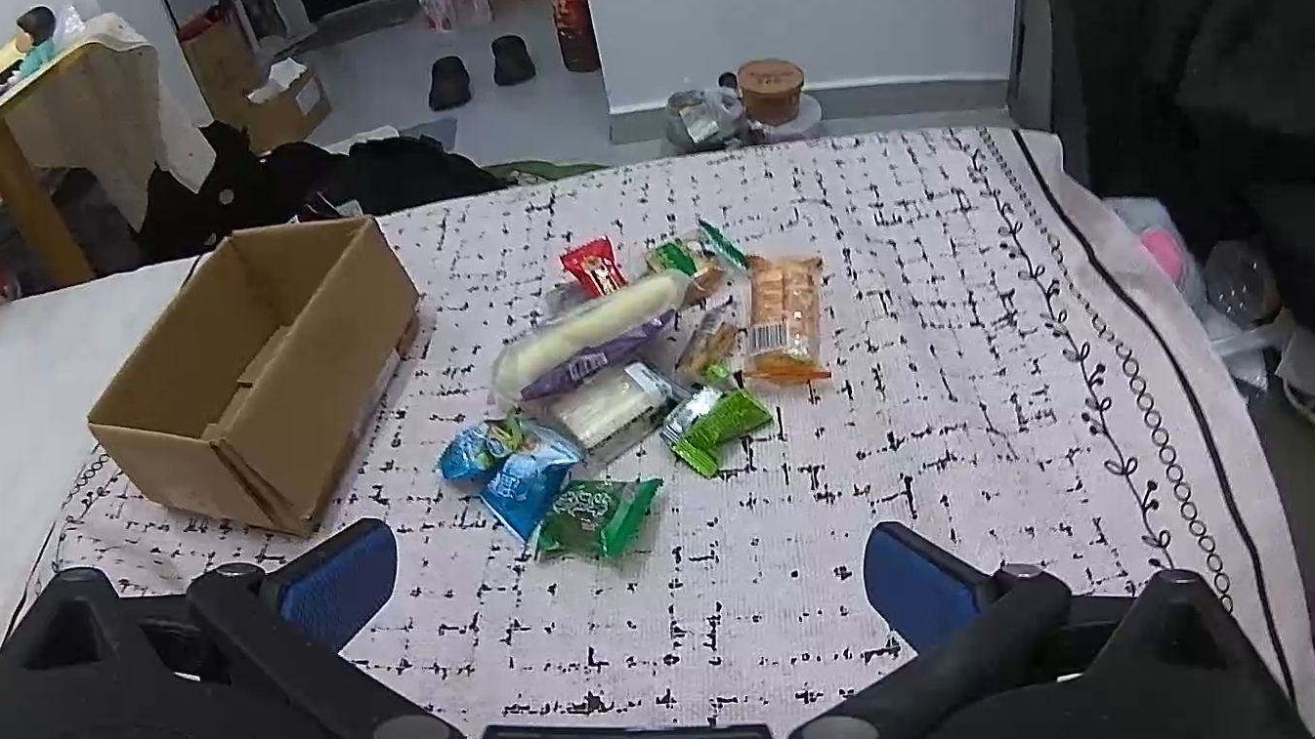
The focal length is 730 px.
Judged by actual dimensions rather than image size, the smaller of the dark green packet at pixel 594,518 and the cardboard box at pixel 219,360 is the dark green packet.
To sit at the horizontal centre of the frame, the cardboard box at pixel 219,360 should move right.
To place the dark green packet at pixel 594,518 at the cardboard box at pixel 219,360, the robot would have to move it horizontally to the left in the image.
With the bed cover at pixel 1028,395 as the reference, the red packet at pixel 594,264 lies to the left in the picture.
In distance from the camera, the cardboard box at pixel 219,360 compared with the dark green packet at pixel 594,518 is farther.
